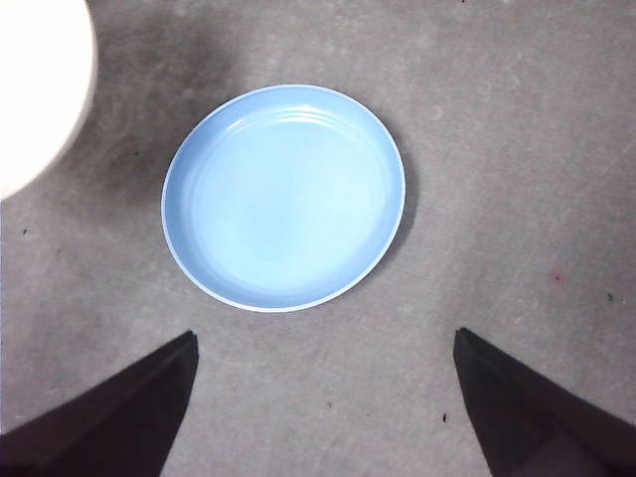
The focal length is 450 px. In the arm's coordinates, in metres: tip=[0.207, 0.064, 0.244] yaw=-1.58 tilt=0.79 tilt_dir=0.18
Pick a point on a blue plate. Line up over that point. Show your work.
Blue plate: at (283, 198)
Where the gripper would land: (381, 398)
Gap right in the image ≈ -0.074 m
Gap up in the image ≈ 0.159 m
Image right, in the arm's axes = (cos(yaw), sin(yaw)) = (cos(-1.58), sin(-1.58)) = (-0.009, -1.000)
Image up, in the arm's axes = (-sin(yaw), cos(yaw)) = (1.000, -0.009)
Move = gap right × image right + gap up × image up = -0.074 × (-0.009, -1.000) + 0.159 × (1.000, -0.009) = (0.160, 0.073) m
New position = tip + move = (0.207, 0.064) + (0.160, 0.073) = (0.367, 0.137) m
Distance to move = √(0.160² + 0.073²) = 0.176 m
Lined up to begin with (within 0.02 m)? 0.176 ≥ 0.02, so no
